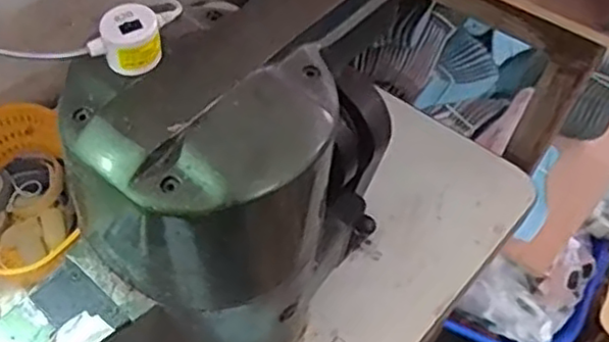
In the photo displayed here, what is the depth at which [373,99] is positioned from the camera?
2.166ft

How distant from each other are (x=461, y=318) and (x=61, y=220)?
901 millimetres

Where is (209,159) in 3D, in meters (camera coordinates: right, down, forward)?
(-0.063, -0.007, 0.443)

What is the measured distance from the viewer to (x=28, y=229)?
2.470 ft

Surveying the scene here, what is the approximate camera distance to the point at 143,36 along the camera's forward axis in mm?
458

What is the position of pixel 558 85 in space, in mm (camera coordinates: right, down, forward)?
(262, -90, 802)

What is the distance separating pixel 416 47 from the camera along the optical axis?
1.011 metres

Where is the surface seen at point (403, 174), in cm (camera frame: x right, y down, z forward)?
(11.2, 0.5, 85.6)

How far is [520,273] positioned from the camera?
140.5 cm

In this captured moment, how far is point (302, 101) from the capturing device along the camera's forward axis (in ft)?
1.607

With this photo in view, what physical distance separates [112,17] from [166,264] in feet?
0.589

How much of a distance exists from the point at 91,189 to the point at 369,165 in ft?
0.916

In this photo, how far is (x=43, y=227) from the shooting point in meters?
0.757

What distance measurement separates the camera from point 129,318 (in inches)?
20.43

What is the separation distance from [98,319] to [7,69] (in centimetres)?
43.0

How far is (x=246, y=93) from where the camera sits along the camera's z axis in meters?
0.476
